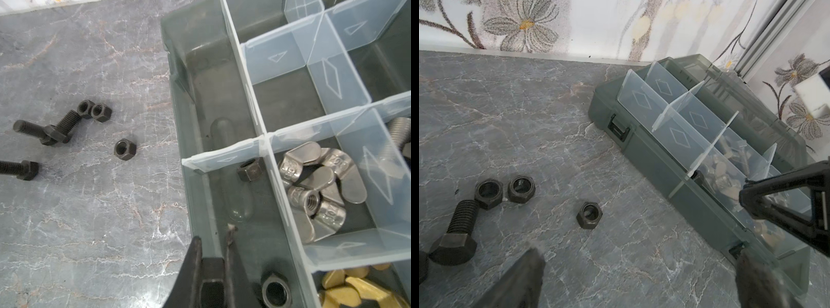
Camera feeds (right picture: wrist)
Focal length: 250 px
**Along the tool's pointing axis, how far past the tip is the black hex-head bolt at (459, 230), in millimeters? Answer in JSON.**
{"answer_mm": 66}

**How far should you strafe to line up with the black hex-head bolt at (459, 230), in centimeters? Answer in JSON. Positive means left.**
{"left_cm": 12.8}

